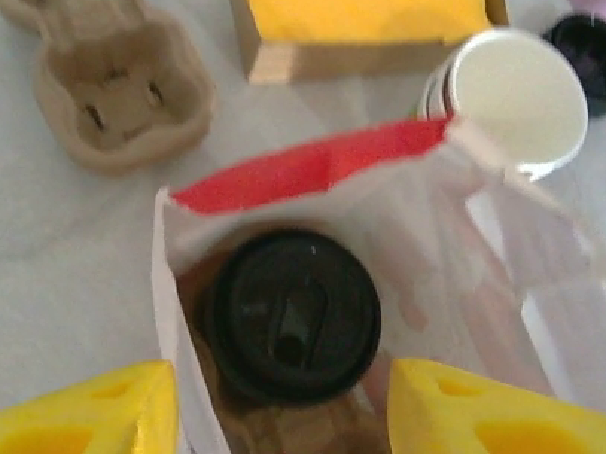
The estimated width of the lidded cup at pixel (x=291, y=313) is 3.4 inches.
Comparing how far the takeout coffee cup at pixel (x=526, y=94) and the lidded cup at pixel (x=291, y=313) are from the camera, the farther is the takeout coffee cup.
